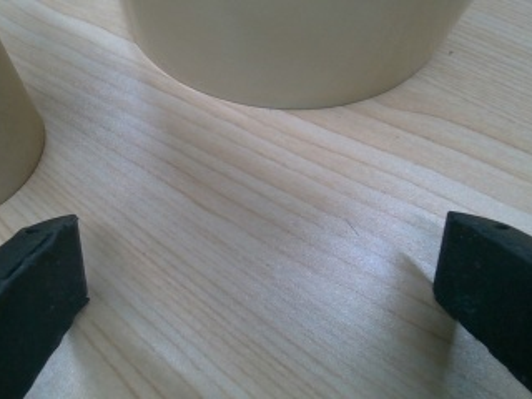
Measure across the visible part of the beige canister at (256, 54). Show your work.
Physical size ≈ 9.9 cm
Opposite edges: (147, 54), (431, 54)
Size in pixels = 431 − 147 = 284 px
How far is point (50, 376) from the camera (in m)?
0.086
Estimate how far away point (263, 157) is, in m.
0.115
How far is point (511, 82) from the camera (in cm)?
12.8
